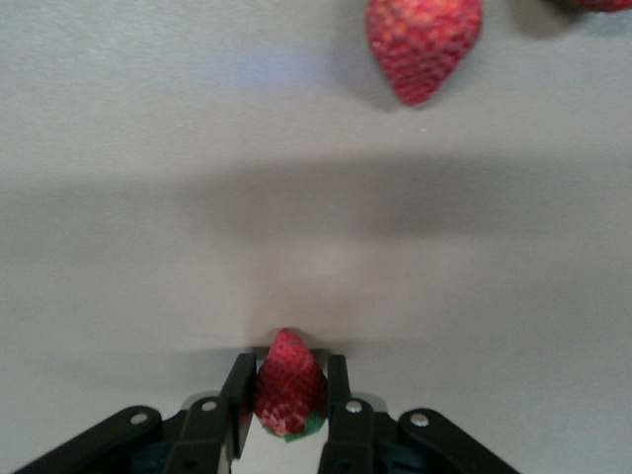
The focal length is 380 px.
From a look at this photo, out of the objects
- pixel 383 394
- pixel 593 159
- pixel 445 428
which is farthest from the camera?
pixel 383 394

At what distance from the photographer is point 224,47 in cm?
12.3

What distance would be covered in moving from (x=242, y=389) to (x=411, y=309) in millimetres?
72

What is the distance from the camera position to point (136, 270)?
5.87 inches

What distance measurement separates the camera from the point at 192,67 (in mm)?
125

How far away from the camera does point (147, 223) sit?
0.143 m

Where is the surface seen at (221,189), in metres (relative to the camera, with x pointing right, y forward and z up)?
(-0.035, 0.139, 0.018)

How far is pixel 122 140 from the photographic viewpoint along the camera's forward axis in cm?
13.3

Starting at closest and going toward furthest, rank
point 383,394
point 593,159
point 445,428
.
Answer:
point 445,428, point 593,159, point 383,394

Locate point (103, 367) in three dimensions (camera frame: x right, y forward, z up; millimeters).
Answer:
(-93, 164, -56)

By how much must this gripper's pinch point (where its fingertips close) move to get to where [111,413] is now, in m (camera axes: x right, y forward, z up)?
(-0.084, 0.009, -0.020)

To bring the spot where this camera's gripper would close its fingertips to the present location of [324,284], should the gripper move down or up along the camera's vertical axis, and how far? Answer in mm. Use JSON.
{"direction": "up", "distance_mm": 41}

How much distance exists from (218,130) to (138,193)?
38mm

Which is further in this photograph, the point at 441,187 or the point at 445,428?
the point at 441,187

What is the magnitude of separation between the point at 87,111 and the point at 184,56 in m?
0.039

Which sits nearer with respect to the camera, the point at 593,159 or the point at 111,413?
the point at 593,159

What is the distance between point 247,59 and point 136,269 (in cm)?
8.9

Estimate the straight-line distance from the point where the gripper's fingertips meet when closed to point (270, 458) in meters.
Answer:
0.050

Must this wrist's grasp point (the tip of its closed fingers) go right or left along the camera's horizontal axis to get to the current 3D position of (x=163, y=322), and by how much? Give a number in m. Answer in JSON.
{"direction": "left", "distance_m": 0.053}

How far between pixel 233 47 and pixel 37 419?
18.3 cm

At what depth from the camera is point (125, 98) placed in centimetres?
12.8

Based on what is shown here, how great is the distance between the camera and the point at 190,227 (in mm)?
143

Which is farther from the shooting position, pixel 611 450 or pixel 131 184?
pixel 611 450

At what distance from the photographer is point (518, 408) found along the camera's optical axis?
6.74 inches

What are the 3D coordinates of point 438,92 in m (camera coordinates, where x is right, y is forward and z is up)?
(0.040, 0.127, 0.049)

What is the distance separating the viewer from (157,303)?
0.154 metres

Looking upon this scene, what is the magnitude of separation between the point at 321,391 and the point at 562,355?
10.5cm
